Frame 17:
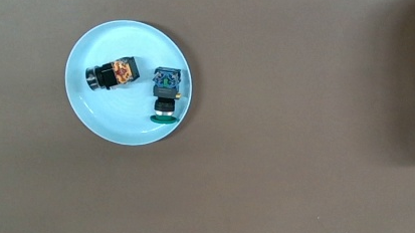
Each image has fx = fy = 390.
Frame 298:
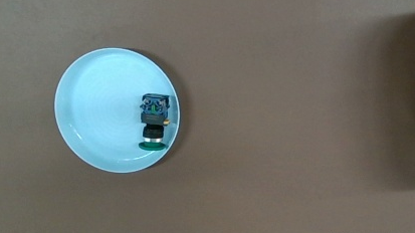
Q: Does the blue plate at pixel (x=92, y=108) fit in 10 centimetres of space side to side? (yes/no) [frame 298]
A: no
